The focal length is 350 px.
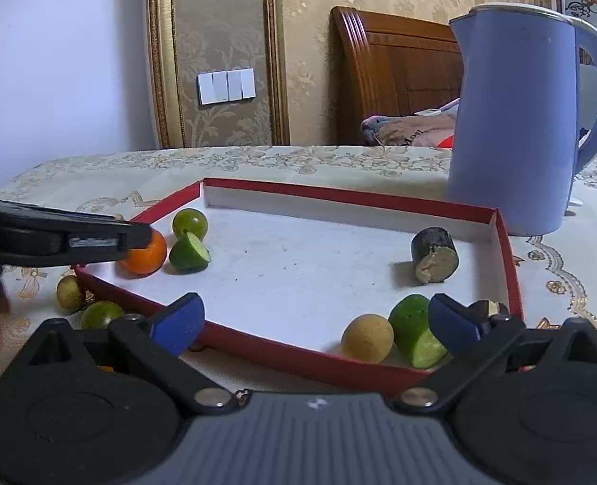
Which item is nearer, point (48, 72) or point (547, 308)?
point (547, 308)

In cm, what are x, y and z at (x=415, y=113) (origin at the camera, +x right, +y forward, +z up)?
(45.2, 124.1, 49.4)

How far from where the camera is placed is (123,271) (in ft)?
0.947

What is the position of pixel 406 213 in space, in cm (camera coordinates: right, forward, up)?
(10.0, 31.4, 2.6)

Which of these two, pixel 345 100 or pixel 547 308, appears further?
pixel 345 100

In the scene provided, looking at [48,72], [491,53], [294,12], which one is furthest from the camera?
[294,12]

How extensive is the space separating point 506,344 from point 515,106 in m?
0.292

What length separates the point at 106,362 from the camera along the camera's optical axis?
3.21 inches

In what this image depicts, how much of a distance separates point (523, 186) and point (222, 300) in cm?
29.6

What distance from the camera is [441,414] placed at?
0.056 m

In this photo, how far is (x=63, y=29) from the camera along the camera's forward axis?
677 mm

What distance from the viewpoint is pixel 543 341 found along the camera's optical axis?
2.88 inches

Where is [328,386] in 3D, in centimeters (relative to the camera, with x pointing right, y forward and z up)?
(1.6, 18.4, -8.0)

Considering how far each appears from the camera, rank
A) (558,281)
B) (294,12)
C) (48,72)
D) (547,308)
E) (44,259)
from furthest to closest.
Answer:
(294,12)
(48,72)
(558,281)
(547,308)
(44,259)

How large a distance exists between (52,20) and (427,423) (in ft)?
3.672

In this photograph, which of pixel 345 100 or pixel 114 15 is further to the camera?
pixel 345 100

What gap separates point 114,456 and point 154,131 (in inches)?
40.51

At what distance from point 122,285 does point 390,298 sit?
0.714ft

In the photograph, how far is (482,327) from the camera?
8.8 centimetres

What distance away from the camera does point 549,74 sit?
238 mm

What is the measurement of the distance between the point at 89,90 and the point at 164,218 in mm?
761

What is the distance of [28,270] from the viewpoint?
11.65 inches

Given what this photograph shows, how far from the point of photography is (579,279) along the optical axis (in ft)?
0.759
